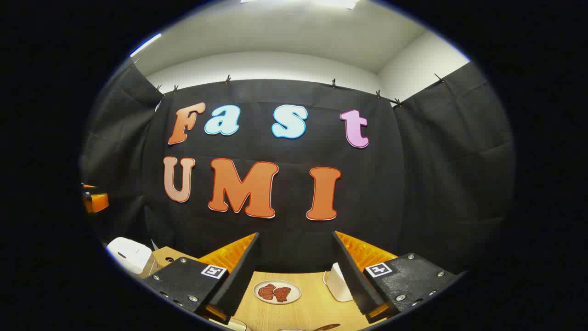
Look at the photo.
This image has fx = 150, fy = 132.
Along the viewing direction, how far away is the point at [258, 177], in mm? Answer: 720
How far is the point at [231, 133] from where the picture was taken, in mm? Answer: 757
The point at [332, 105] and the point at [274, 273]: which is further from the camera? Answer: point at [332, 105]
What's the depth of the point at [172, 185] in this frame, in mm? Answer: 702
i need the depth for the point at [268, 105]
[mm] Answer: 803
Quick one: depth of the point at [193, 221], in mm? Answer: 668
